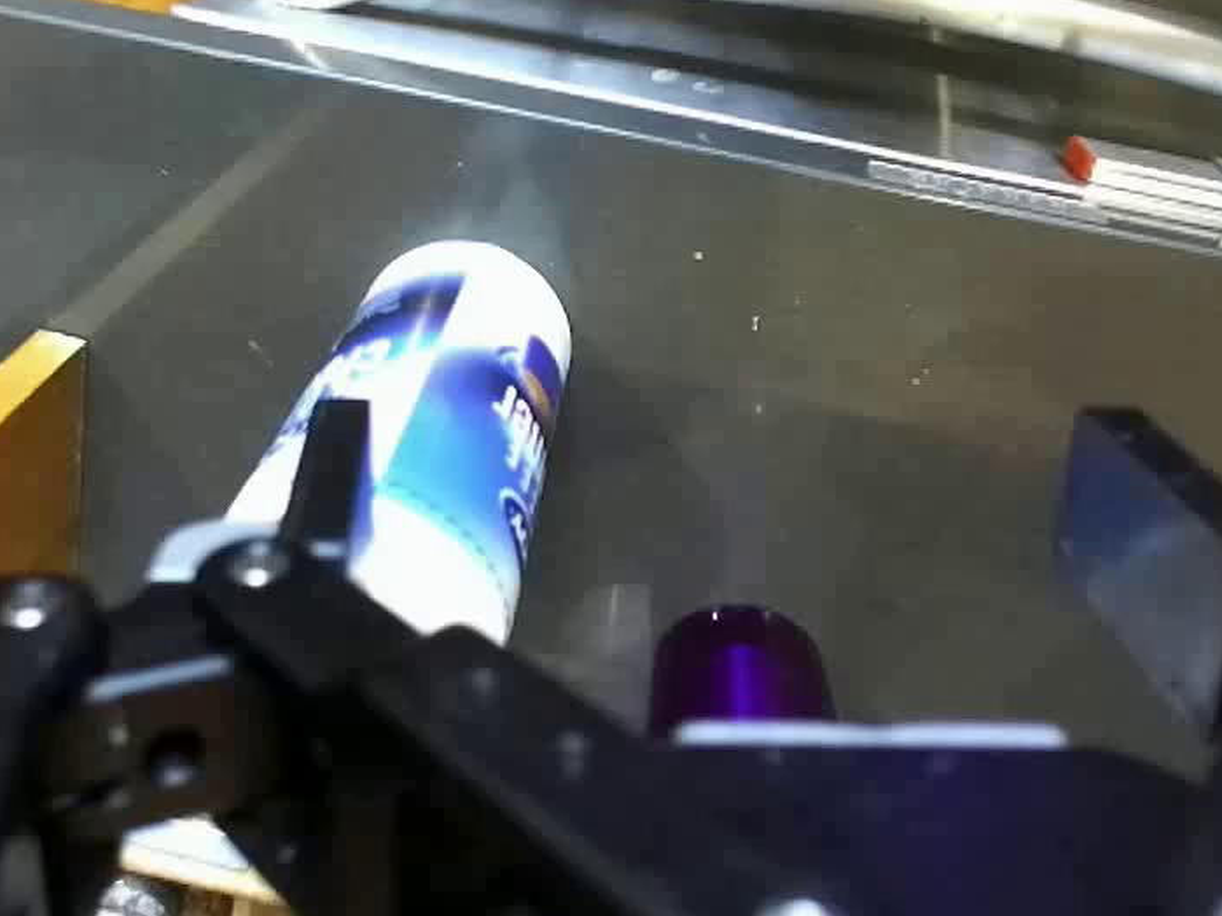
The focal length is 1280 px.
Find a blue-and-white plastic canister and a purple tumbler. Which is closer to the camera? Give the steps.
Blue-and-white plastic canister: at (451, 355), depth ≈ 36.3 cm
Purple tumbler: at (738, 656), depth ≈ 46.7 cm
Compare the depths: 36.3 < 46.7
Closer to the camera: blue-and-white plastic canister
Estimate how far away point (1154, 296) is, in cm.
41.7
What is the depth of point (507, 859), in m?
0.081
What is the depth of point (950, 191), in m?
0.419
